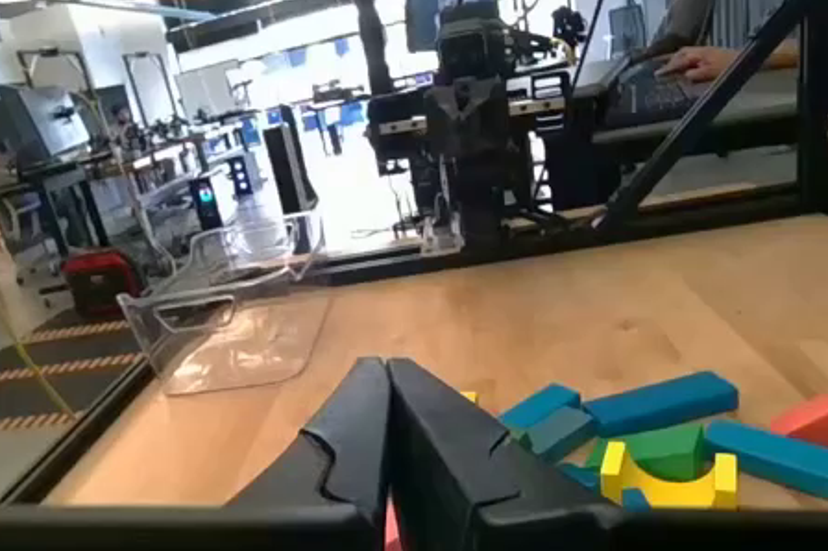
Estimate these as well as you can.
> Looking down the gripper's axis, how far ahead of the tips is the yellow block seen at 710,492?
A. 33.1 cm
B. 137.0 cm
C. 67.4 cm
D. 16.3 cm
D
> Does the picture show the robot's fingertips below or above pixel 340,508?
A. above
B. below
A
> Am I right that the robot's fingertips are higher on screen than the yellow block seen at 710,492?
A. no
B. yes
B
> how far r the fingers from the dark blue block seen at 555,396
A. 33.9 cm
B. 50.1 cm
A
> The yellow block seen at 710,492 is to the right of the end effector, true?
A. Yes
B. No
A
